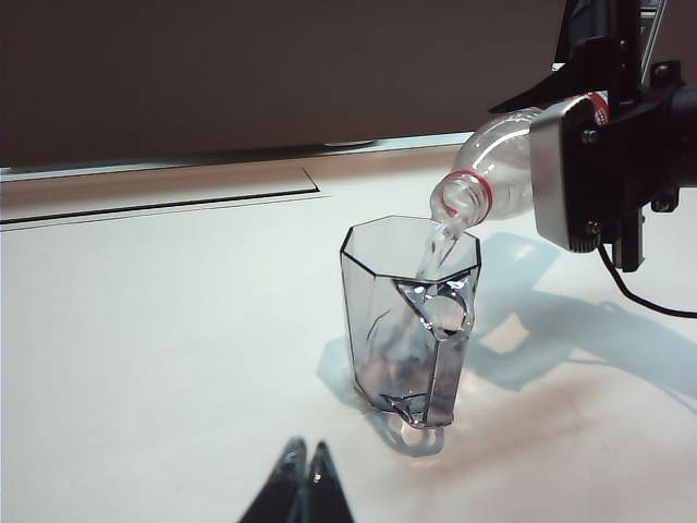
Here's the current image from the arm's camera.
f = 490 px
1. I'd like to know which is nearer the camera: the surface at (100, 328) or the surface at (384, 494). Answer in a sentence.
In this photo, of the surface at (100, 328) and the surface at (384, 494), the one closer to the camera is the surface at (384, 494).
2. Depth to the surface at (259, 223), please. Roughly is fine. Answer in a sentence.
From the lens, the surface at (259, 223) is about 54 cm away.
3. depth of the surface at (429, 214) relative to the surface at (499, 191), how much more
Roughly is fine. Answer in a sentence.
The range offset of the surface at (429, 214) beyond the surface at (499, 191) is 28 cm.
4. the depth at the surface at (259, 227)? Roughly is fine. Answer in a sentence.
The camera sees the surface at (259, 227) at a depth of 53 cm.
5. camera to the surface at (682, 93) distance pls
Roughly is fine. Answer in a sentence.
The surface at (682, 93) has a depth from the camera of 26 cm.
